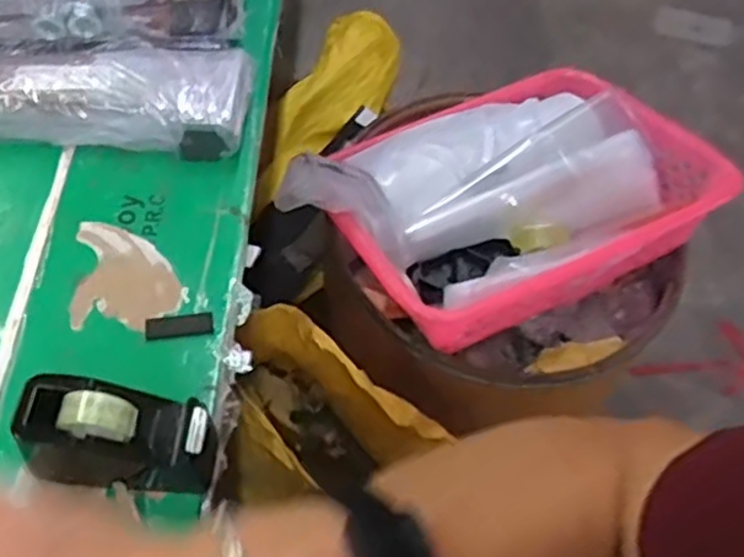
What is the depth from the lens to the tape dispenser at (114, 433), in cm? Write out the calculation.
Edge pixels: (12, 421), (217, 450)
Real span parallel to the image plane: about 12.6 cm
Span in pixels = sqrt((217 - 12)^2 + (450 - 421)^2) = 207 px
Focal length: about 770 px
Depth = focal length * real span / span in pixels = 770 * 12.6 / 207 = 46.9 cm
